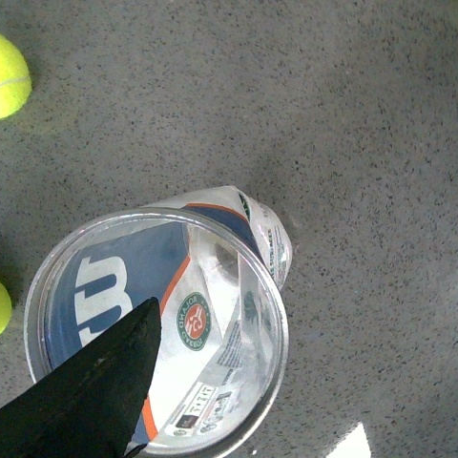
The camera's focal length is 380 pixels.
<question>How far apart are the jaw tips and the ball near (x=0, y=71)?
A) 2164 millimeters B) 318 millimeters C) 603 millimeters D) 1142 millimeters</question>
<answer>B) 318 millimeters</answer>
